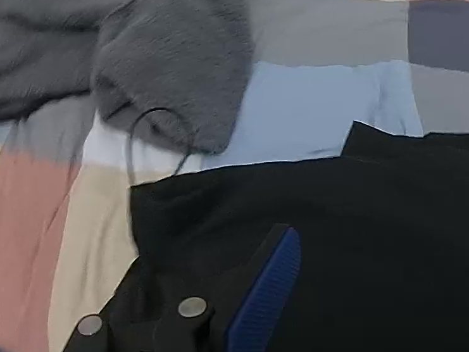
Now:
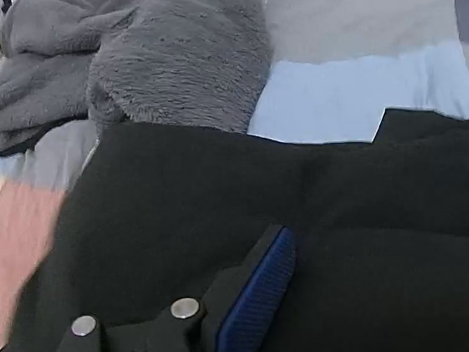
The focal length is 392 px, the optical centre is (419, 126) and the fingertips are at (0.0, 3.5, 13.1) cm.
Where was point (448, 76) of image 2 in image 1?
[395, 93]
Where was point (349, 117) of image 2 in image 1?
[318, 123]
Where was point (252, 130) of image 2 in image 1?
[239, 125]
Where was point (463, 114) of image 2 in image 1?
[407, 131]
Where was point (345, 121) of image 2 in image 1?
[314, 127]
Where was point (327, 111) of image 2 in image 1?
[299, 114]
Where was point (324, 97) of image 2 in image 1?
[297, 101]
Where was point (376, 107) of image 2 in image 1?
[343, 119]
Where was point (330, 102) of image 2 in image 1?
[301, 106]
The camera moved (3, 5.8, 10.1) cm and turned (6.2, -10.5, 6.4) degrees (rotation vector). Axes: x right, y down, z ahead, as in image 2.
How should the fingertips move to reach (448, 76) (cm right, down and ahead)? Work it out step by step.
Match in image 1: (395, 93)
Lens distortion: small
Corrected for the turn = (395, 93) rotated by (-6.2, 10.5, -6.4) degrees = (466, 134)
Disparity in y = 134 − 76 = 58 px
Pixels from centre = 134 − 126 = 8 px
Depth = (focal length × move down − pixels from centre × move ahead) / disparity = (392 × 5.8 − 8 × 10.1) / 58 = (2273.6 − 80.8) / 58 = 2192.8 / 58 = 37.8 cm
Right of the camera = (x − centre x) × depth / focal length = (448 − 419) × 37.8 / 392 = 2.8 cm
Down from the camera = (y − centre y) × depth / focal length = (76 − 126) × 37.8 / 392 = -4.8 cm
From the fingertips = (right, down, depth) − fingertips = (2.8, -4.8, 37.8) − (0.0, 3.5, 13.1) = (2.8, -8.3, 24.7) cm
Would the fingertips close on that exact spot? no
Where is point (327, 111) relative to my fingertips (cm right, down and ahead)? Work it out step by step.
Match in image 1: (299, 114)
Lens distortion: small
Corrected for the turn = (299, 114) rotated by (-6.2, 10.5, -6.4) degrees = (376, 165)
Disparity in y = 165 − 111 = 54 px
Pixels from centre = 165 − 126 = 39 px
Depth = (focal length × move down − pixels from centre × move ahead) / disparity = (392 × 5.8 − 39 × 10.1) / 54 = (2273.6 − 393.9) / 54 = 1879.7 / 54 = 34.8 cm
Right of the camera = (x − centre x) × depth / focal length = (327 − 419) × 34.8 / 392 = -8.2 cm
Down from the camera = (y − centre y) × depth / focal length = (111 − 126) × 34.8 / 392 = -1.3 cm
From the fingertips = (right, down, depth) − fingertips = (-8.2, -1.3, 34.8) − (0.0, 3.5, 13.1) = (-8.2, -4.8, 21.7) cm
Would the fingertips close on that exact spot? no
